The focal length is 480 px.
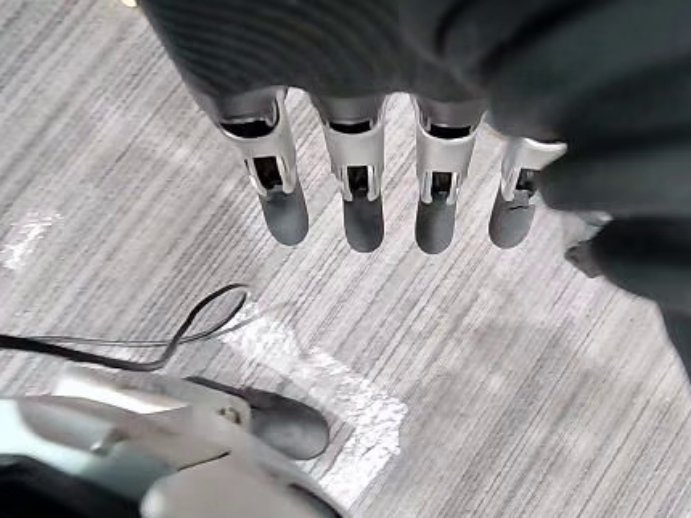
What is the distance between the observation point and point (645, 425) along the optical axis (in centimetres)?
58.4

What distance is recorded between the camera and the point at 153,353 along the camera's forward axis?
23.00 inches

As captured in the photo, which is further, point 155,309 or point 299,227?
point 155,309

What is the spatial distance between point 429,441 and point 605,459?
0.783ft

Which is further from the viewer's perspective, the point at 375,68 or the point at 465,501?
the point at 465,501

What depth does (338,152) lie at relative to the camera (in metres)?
0.154

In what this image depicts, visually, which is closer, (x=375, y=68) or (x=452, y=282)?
(x=375, y=68)

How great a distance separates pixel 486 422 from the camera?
0.575m

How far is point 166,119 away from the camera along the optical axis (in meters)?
0.619

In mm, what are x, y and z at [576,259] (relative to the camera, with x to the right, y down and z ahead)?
(300, 0, 605)

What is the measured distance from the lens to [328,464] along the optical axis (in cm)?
56.4

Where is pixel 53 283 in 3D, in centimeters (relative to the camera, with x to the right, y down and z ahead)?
(-32.1, 3.2, 60.0)

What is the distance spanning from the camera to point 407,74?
8.9cm

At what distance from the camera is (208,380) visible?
1.886 feet

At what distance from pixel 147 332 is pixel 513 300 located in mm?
439

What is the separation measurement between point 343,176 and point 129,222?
1.669 ft

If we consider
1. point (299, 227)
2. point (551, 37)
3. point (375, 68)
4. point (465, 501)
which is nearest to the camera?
point (551, 37)

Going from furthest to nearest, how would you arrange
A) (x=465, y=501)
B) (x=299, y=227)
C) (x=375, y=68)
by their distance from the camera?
(x=465, y=501)
(x=299, y=227)
(x=375, y=68)

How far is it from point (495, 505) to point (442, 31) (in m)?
0.625

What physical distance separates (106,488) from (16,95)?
59.0 cm

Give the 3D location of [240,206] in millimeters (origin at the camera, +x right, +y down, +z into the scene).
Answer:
(-120, -58, 608)

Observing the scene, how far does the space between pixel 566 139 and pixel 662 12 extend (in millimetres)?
17

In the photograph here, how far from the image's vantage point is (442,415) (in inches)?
22.62
